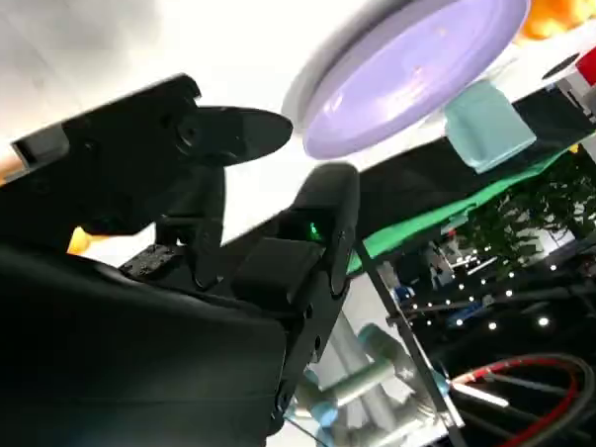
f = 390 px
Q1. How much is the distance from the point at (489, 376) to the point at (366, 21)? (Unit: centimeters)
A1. About 504.6 cm.

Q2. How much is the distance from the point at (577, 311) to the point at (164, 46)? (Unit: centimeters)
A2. About 513.0 cm.

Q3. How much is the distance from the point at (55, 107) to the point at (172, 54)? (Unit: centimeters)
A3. About 6.1 cm.

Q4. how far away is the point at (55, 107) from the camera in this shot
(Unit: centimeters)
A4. I'd say 18.2 cm.

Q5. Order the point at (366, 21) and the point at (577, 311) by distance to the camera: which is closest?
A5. That would be the point at (366, 21).

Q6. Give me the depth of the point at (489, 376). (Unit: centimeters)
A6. Around 440.9 cm.

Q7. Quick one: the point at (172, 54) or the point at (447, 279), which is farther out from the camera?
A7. That's the point at (447, 279).

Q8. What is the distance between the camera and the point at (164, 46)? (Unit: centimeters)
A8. Approximately 18.1 cm.

